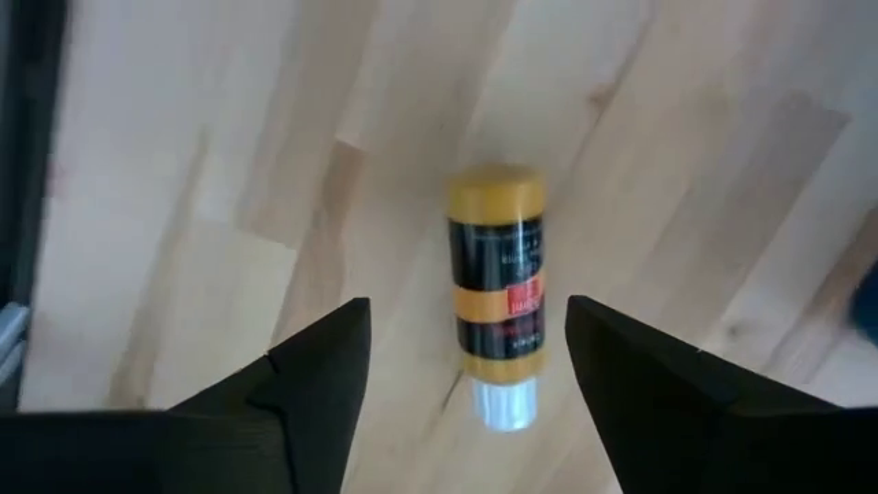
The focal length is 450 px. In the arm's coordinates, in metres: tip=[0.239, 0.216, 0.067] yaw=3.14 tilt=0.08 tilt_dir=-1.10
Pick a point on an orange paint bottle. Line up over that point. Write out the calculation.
Orange paint bottle: at (497, 291)
Spot straight below the gripper: (473, 263)
Offset right in the picture ≈ 0.008 m
Offset up in the picture ≈ -0.010 m
Picture right, in the arm's axes = (cos(yaw), sin(yaw)) = (cos(3.14), sin(3.14)) = (-1.000, 0.002)
Picture up, in the arm's axes = (-sin(yaw), cos(yaw)) = (-0.002, -1.000)
Move = offset right * picture right + offset up * picture up = 0.008 * (-1.000, 0.002) + (-0.010) * (-0.002, -1.000) = (-0.008, 0.010) m
New position = tip + move = (0.239, 0.216) + (-0.008, 0.010) = (0.231, 0.226) m
Distance to move = sqrt((-0.008)^2 + 0.010^2) = 0.013 m
Lined up already (within 0.02 m)? 0.013 < 0.02, so yes
